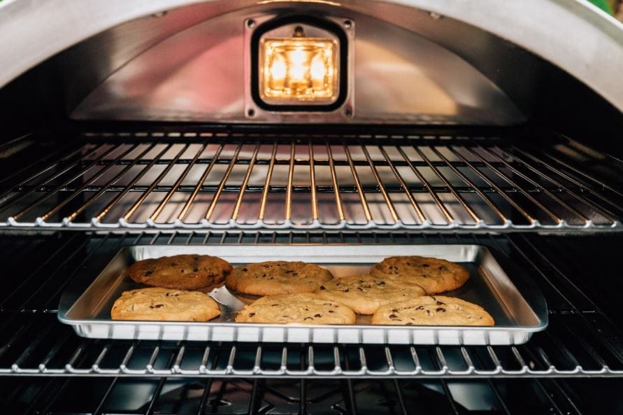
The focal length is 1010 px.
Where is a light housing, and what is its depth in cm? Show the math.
Location: (299, 68)
Edge pixels: (246, 68), (351, 68)
Span in pixels = 351 − 246 = 105 px
Physical span ≈ 9.9 cm
Distance from the camera = focal length × physical span / span in pixels = 1010 × 9.9 / 105 = 95.2 cm
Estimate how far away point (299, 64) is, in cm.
94.8
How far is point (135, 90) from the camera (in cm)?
96.7
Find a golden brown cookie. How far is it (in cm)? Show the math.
Location: (433, 312)
Edge pixels: (375, 313), (492, 318)
Span in pixels = √((492 − 375)² + (318 − 313)²) = 117 px
Physical span ≈ 10.0 cm
Distance from the camera = focal length × physical span / span in pixels = 1010 × 10.0 / 117 = 86.3 cm
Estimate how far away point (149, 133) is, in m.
0.987
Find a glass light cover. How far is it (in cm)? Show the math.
Location: (298, 71)
Edge pixels: (259, 68), (338, 72)
Span in pixels = √((338 − 259)² + (72 − 68)²) = 79 px
Physical span ≈ 7.5 cm
Distance from the camera = focal length × physical span / span in pixels = 1010 × 7.5 / 79 = 95.9 cm
